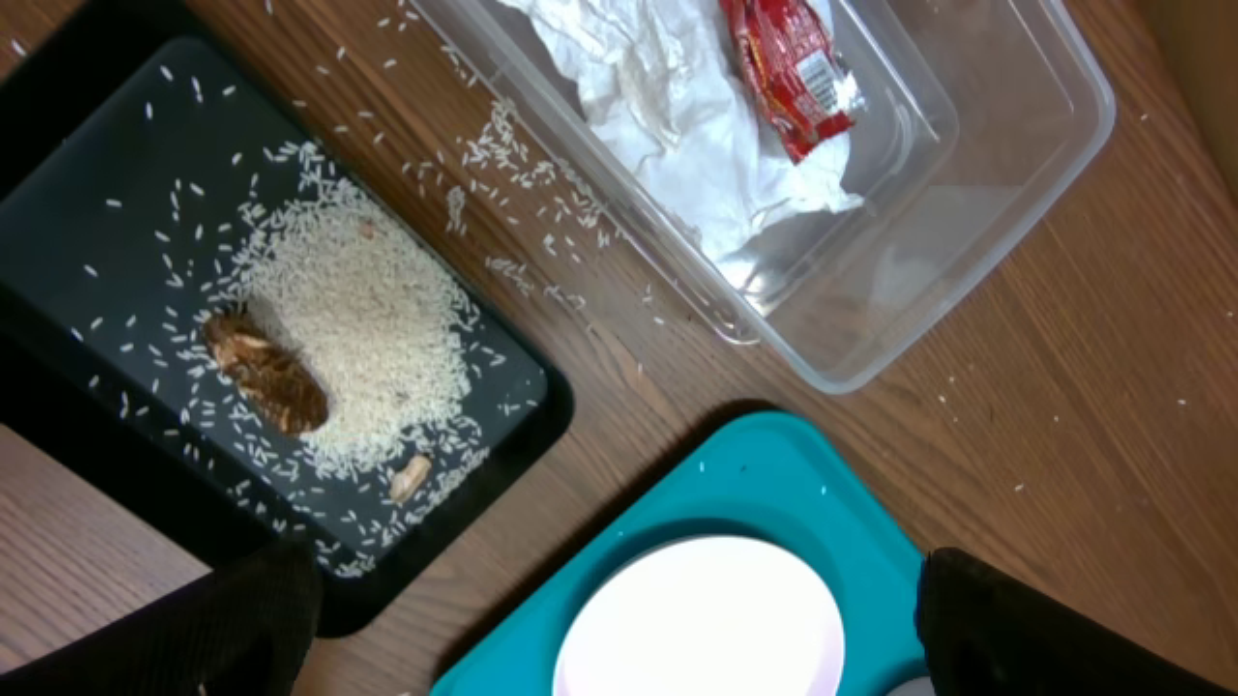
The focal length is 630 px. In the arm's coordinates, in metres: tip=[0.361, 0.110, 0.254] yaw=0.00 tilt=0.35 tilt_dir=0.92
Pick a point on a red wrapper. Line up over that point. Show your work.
Red wrapper: at (797, 76)
Spot straight below the gripper: (520, 331)
Offset right in the image ≈ 0.143 m
Offset up in the image ≈ 0.133 m
Image right, in the arm's axes = (cos(yaw), sin(yaw)) = (cos(0.00), sin(0.00)) = (1.000, 0.000)
Image up, in the arm's axes = (-sin(yaw), cos(yaw)) = (0.000, 1.000)
Move = offset right × image right + offset up × image up = 0.143 × (1.000, 0.000) + 0.133 × (0.000, 1.000) = (0.143, 0.133) m
New position = tip + move = (0.361, 0.110) + (0.143, 0.133) = (0.504, 0.243) m
Distance to move = √(0.143² + 0.133²) = 0.195 m
Already lined up (within 0.02 m)? 0.195 ≥ 0.02, so no
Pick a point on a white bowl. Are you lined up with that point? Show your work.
White bowl: at (710, 621)
Spot straight below the gripper: (520, 331)
Offset right in the image ≈ 0.115 m
Offset up in the image ≈ -0.188 m
Image right, in the arm's axes = (cos(yaw), sin(yaw)) = (cos(0.00), sin(0.00)) = (1.000, 0.000)
Image up, in the arm's axes = (-sin(yaw), cos(yaw)) = (0.000, 1.000)
Move = offset right × image right + offset up × image up = 0.115 × (1.000, 0.000) + (-0.188) × (0.000, 1.000) = (0.115, -0.188) m
New position = tip + move = (0.361, 0.110) + (0.115, -0.188) = (0.476, -0.078) m
Distance to move = √(0.115² + (-0.188)²) = 0.220 m
Lined up (within 0.02 m)? 0.220 ≥ 0.02, so no
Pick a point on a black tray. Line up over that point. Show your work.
Black tray: at (97, 155)
Spot straight below the gripper: (520, 331)
Offset right in the image ≈ -0.190 m
Offset up in the image ≈ 0.087 m
Image right, in the arm's axes = (cos(yaw), sin(yaw)) = (cos(0.00), sin(0.00)) = (1.000, 0.000)
Image up, in the arm's axes = (-sin(yaw), cos(yaw)) = (0.000, 1.000)
Move = offset right × image right + offset up × image up = -0.190 × (1.000, 0.000) + 0.087 × (0.000, 1.000) = (-0.190, 0.087) m
New position = tip + move = (0.361, 0.110) + (-0.190, 0.087) = (0.171, 0.197) m
Distance to move = √((-0.190)² + 0.087²) = 0.209 m
Already lined up (within 0.02 m)? 0.209 ≥ 0.02, so no
